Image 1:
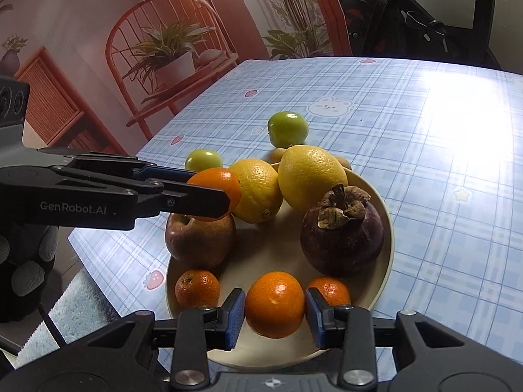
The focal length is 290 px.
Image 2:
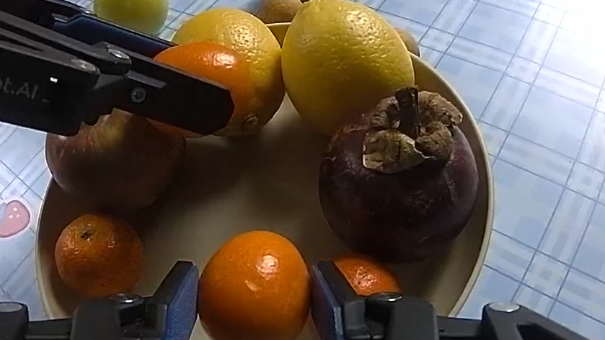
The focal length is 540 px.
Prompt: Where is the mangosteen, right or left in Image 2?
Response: Right

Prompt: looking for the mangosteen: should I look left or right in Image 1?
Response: Right

